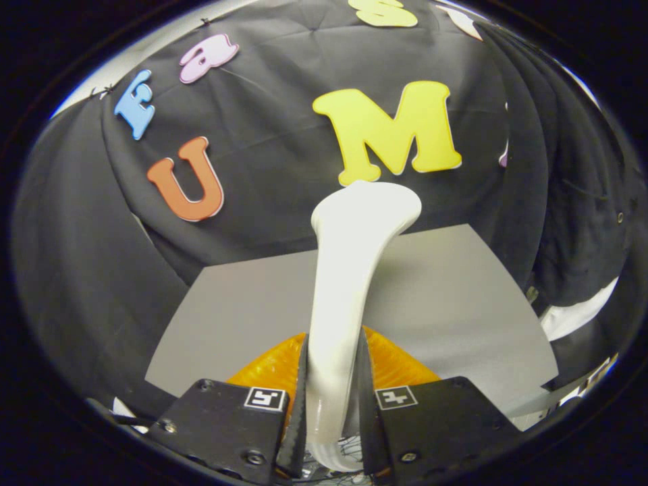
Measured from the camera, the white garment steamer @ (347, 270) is 14.4 centimeters away.
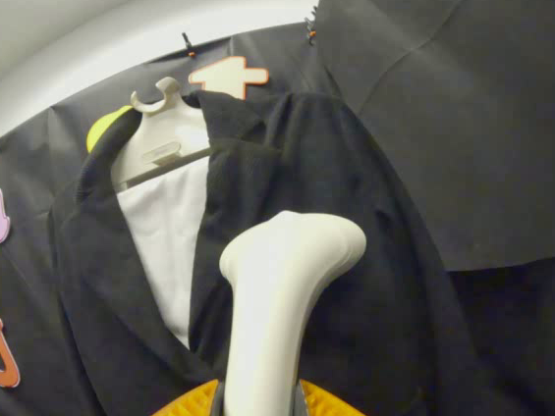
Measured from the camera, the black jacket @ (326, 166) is 27.4 centimeters away.
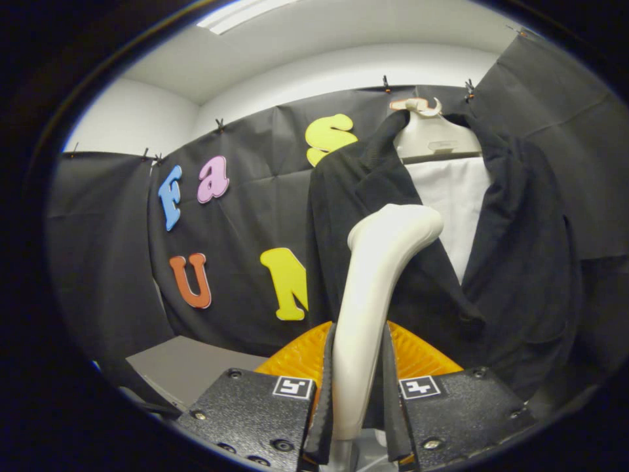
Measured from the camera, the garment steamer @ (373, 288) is 13.0 centimeters away.
